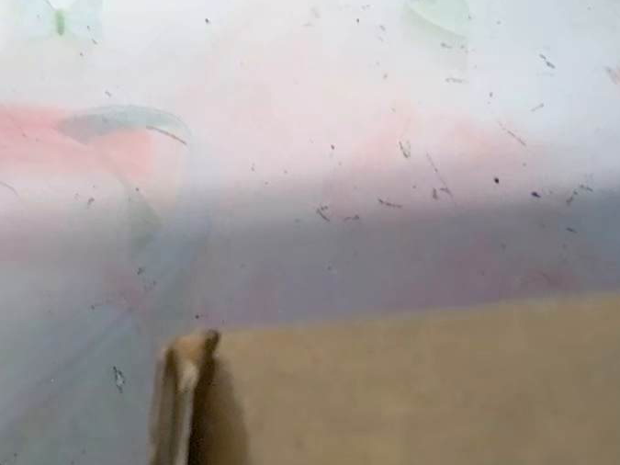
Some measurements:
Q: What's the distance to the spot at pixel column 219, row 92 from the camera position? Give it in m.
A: 0.286 m
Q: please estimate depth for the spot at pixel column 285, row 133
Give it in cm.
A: 28.4 cm
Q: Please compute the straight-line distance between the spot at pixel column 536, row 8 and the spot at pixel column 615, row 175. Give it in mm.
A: 106 mm
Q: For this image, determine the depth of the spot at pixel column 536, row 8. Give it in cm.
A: 38.4 cm
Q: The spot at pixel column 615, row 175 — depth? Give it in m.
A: 0.329 m
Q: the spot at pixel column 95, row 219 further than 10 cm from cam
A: yes
